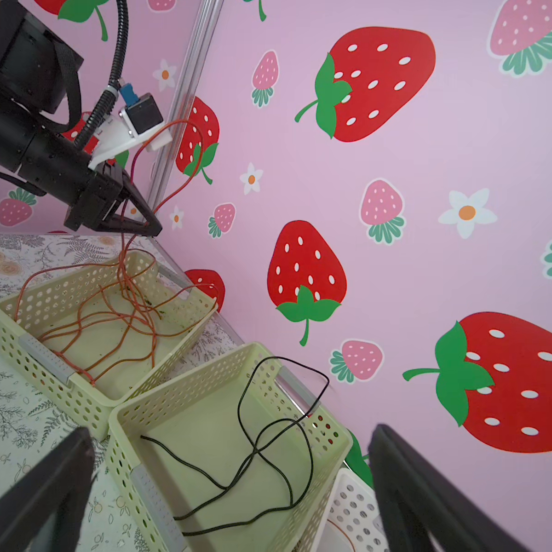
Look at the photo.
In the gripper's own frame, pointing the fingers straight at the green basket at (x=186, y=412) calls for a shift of 65 mm to the left and 311 mm down.
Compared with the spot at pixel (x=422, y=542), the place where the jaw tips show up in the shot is higher.
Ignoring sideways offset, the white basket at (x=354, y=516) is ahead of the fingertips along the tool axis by 162 mm.
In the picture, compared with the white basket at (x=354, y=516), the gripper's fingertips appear higher.
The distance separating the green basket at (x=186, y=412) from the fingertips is 416 mm.
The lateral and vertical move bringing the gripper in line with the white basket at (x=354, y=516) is 164 mm to the right and 367 mm down.
